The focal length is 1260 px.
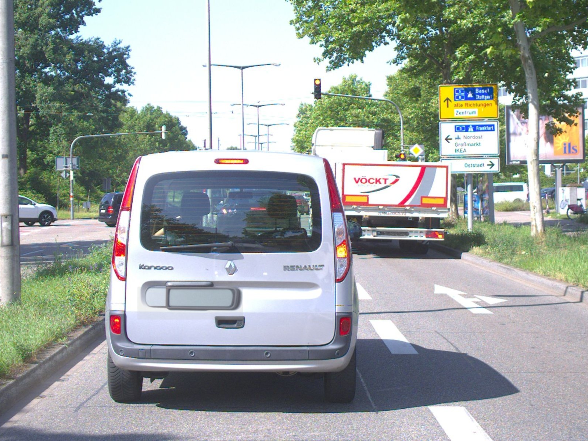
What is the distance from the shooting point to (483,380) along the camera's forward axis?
10.4 m

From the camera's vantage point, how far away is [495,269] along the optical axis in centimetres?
2572

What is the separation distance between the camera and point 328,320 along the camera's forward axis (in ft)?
26.6

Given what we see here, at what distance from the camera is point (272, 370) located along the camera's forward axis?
7965 millimetres

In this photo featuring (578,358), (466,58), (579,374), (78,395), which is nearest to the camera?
(78,395)

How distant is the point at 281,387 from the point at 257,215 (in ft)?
3.63

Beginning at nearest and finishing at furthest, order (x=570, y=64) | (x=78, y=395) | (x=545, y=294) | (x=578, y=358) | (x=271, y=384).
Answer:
(x=271, y=384)
(x=78, y=395)
(x=578, y=358)
(x=545, y=294)
(x=570, y=64)

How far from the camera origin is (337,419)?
27.8ft

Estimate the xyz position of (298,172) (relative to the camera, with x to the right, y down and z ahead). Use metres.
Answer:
(0.03, -0.31, 8.16)

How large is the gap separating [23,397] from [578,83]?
33987 millimetres

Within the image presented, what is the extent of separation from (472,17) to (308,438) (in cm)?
3362

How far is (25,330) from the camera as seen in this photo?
11.0m

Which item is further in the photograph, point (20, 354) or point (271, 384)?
point (20, 354)

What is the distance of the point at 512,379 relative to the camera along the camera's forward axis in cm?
1056

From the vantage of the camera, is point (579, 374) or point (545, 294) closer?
point (579, 374)

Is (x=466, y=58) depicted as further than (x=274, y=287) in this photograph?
Yes

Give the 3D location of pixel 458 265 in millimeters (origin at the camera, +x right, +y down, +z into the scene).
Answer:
(3577, 984, 27531)

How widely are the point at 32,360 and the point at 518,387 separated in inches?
151

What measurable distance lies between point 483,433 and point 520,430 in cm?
34

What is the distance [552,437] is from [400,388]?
200cm

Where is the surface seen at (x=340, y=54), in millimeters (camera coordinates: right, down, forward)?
(1636, -5767, 44199)

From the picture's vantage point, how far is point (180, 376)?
26.4 ft

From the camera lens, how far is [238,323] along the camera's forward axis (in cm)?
806
